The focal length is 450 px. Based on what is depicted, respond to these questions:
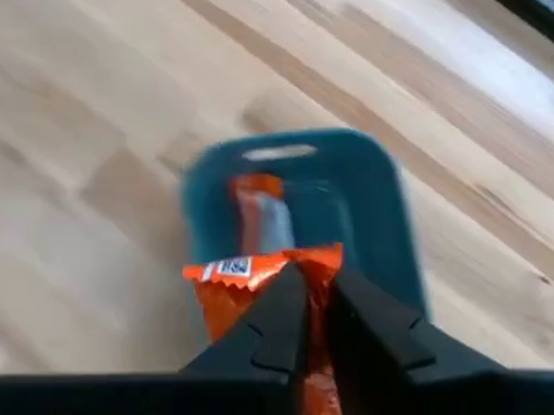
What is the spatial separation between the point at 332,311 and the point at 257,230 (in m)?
0.137

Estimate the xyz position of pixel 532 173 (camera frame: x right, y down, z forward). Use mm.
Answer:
(165, -22, 286)

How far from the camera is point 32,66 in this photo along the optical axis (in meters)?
0.266

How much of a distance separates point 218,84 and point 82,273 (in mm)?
136

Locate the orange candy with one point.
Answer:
(226, 299)

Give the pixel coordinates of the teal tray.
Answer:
(298, 218)

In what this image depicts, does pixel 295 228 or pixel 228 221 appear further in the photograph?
pixel 295 228

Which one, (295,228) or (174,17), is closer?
(295,228)

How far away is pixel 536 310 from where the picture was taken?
0.271 meters

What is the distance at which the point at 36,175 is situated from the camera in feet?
0.837

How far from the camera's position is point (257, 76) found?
0.916 feet

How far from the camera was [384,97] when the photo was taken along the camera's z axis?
0.285 m

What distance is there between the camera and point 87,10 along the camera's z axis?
0.276 meters

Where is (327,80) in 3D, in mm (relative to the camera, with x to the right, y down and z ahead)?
(32, -81, 283)

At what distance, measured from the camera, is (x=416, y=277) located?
0.211 meters

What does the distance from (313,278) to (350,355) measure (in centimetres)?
2.1

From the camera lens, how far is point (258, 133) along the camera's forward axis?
273 millimetres

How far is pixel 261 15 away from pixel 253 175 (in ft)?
0.397

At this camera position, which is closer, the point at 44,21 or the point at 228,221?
the point at 228,221
